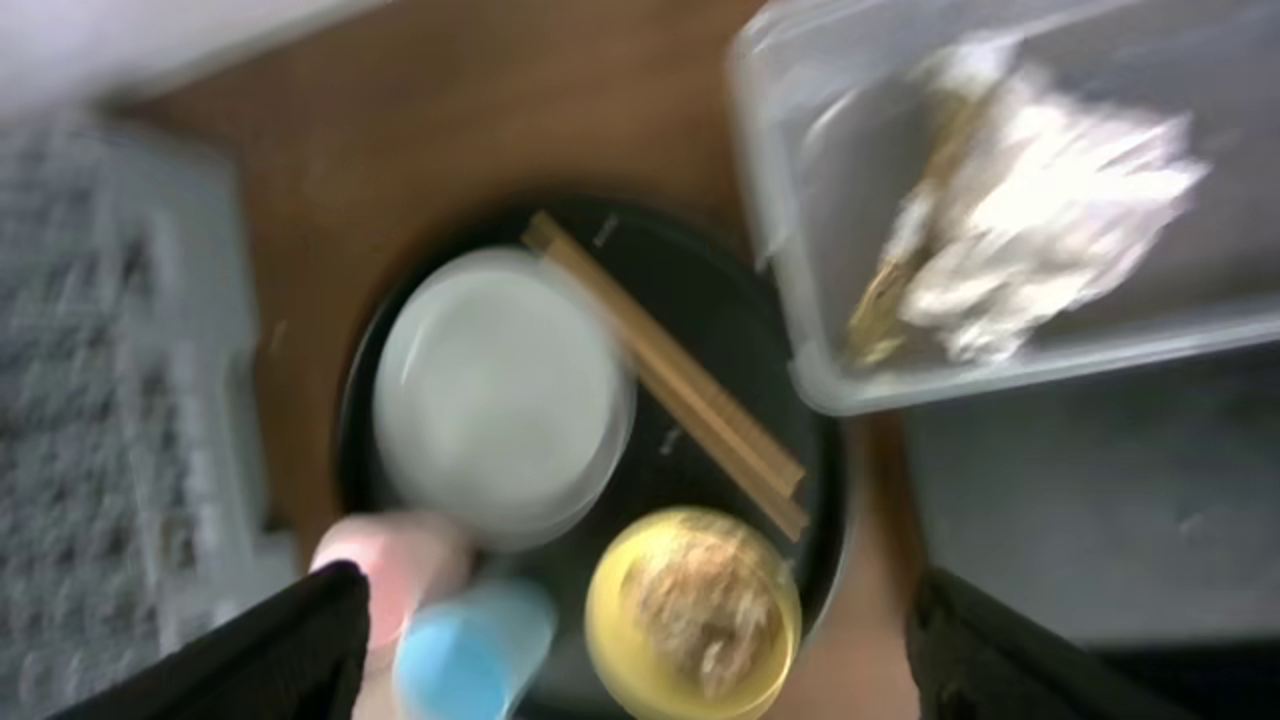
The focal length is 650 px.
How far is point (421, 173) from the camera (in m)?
0.473
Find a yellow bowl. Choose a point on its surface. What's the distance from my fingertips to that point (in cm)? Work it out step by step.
Where the fingertips would meet: at (632, 597), depth ≈ 9.5 cm
Yellow bowl: at (625, 667), depth ≈ 38.7 cm
Ahead = object depth - fingertip depth = 38.7 - 9.5 = 29.2 cm
Right of the fingertips ≈ -0.5 cm
Down from the fingertips ≈ 14.9 cm
Total distance = sqrt(ahead^2 + right^2 + down^2) = sqrt(29.2^2 + (-0.5)^2 + 14.9^2) = 32.8 cm
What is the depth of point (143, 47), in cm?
50.5
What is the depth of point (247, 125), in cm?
52.3
